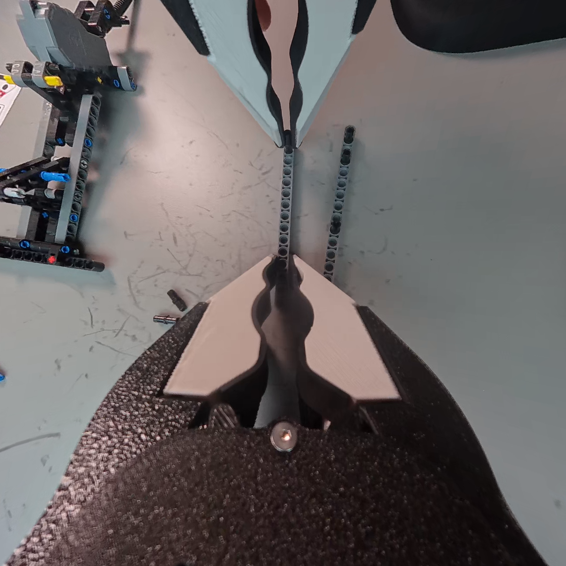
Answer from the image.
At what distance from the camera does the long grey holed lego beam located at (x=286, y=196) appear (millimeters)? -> 162 millimeters or so.
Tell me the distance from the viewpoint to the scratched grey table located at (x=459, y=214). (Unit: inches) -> Around 5.8 inches.
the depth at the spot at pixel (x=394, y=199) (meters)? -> Looks like 0.155 meters.
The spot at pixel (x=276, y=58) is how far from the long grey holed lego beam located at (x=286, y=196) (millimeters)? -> About 121 millimeters apart.
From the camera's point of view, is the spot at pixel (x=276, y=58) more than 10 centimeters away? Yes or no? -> Yes.
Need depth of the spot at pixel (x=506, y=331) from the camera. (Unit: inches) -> 5.2 inches or so.
